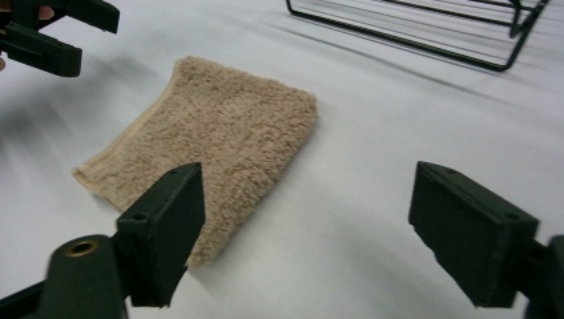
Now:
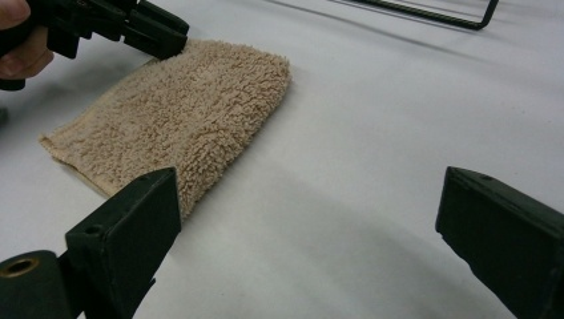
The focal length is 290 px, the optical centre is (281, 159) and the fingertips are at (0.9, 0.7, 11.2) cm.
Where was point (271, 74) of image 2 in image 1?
[300, 110]
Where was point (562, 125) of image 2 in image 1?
out of view
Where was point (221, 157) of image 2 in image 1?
[255, 193]
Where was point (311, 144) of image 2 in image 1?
[340, 180]
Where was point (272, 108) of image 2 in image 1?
[301, 143]
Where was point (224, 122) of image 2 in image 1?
[256, 159]
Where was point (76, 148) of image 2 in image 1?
[111, 182]
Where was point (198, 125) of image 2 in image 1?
[232, 161]
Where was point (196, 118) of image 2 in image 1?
[227, 153]
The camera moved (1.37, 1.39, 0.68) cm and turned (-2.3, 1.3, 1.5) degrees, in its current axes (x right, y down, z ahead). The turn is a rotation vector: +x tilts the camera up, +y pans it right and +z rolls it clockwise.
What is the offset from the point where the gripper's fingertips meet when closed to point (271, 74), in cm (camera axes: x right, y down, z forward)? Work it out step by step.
Match in image 1: (300, 110)
Lens distortion: small
With the camera's turn undone = (300, 110) rotated by (2.3, -1.3, -1.5) degrees = (292, 98)
Parallax in y = 98 − 74 = 24 px
Pixels from centre = 98 − 159 = -61 px
Depth = (focal length × move down − pixels from centre × move ahead) / parallax = (290 × 1.39 − (-61) × 0.68) / 24 = (403.1 − (-41.48)) / 24 = 444.58 / 24 = 18.5 cm
Right of the camera = (x − centre x) × depth / focal length = (271 − 281) × 18.5 / 290 = -0.6 cm
Down from the camera = (y − centre y) × depth / focal length = (74 − 159) × 18.5 / 290 = -5.4 cm
From the fingertips = (right, down, depth) − fingertips = (-0.6, -5.4, 18.5) − (0.9, 0.7, 11.2) = (-1.5, -6.1, 7.3) cm
Between the fingers? no
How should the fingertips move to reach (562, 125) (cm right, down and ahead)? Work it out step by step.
Match in image 1: out of view, so can't triangulate
Estimated depth ≈ 13.8 cm
Right of the camera = (x − centre x) × depth / focal length = (562 − 281) × 13.8 / 290 = 13.4 cm
Down from the camera = (y − centre y) × depth / focal length = (125 − 159) × 13.8 / 290 = -1.6 cm
From the fingertips = (right, down, depth) − fingertips = (13.4, -1.6, 13.8) − (0.9, 0.7, 11.2) = (12.5, -2.3, 2.6) cm
Between the fingers? no
